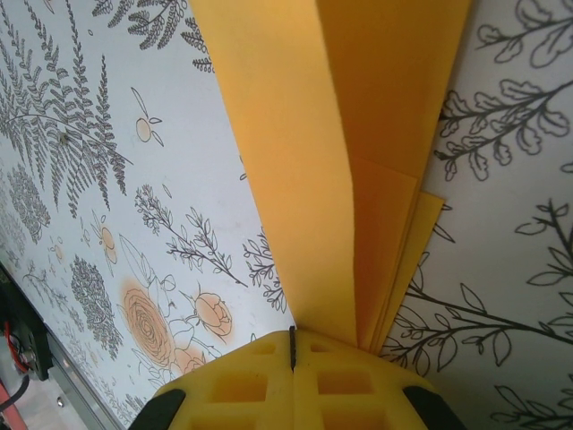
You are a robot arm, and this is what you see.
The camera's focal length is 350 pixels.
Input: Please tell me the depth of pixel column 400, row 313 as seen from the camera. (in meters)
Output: About 0.072 m
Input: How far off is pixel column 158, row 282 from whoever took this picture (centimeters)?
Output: About 13.8 cm
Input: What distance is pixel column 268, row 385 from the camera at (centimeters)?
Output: About 6.5 cm
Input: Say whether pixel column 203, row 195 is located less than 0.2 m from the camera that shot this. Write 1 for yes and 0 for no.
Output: 1
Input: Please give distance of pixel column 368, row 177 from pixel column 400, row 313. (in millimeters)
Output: About 29 mm
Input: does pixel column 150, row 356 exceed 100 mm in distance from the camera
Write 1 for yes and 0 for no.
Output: 1
